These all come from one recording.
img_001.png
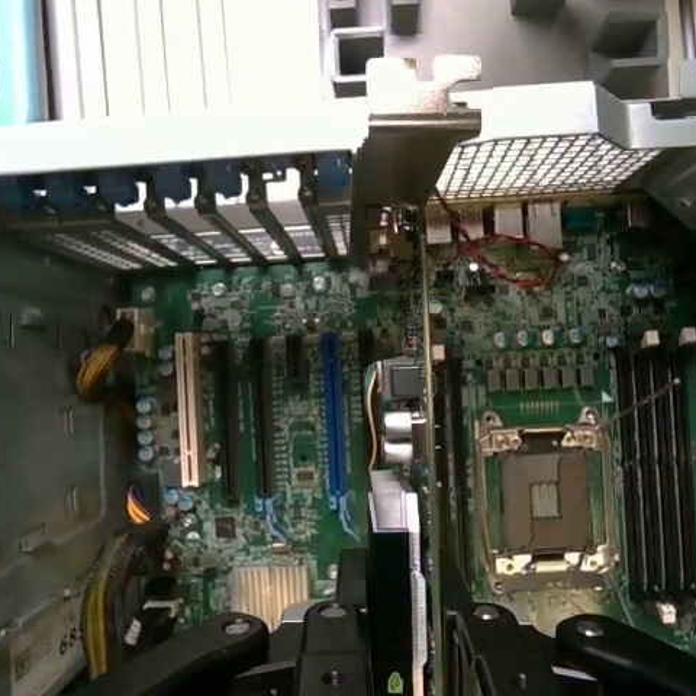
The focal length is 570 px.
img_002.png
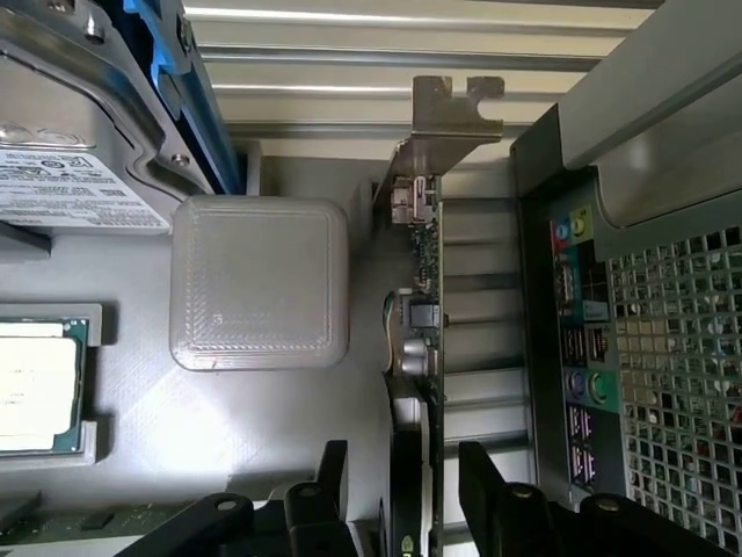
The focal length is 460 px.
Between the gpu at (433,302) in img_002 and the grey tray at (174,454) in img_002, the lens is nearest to the gpu.
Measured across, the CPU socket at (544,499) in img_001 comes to 2.9 inches.
